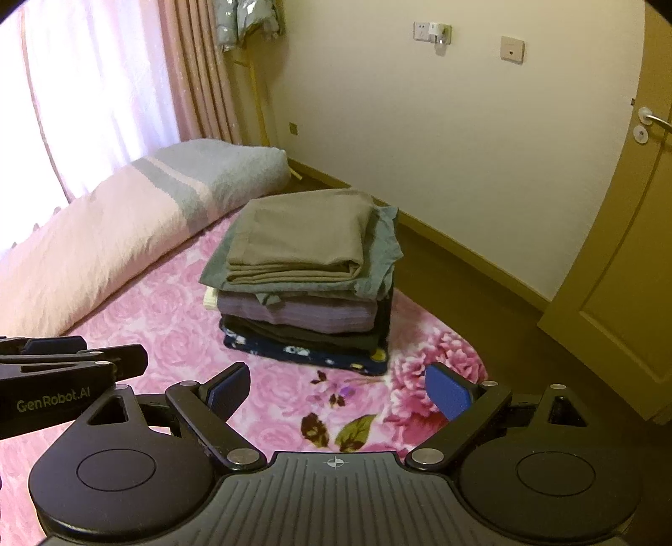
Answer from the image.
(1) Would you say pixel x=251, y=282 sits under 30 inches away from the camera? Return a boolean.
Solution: true
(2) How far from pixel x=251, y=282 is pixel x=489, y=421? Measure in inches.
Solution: 17.1 inches
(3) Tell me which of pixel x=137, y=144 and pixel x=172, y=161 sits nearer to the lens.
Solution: pixel x=172, y=161
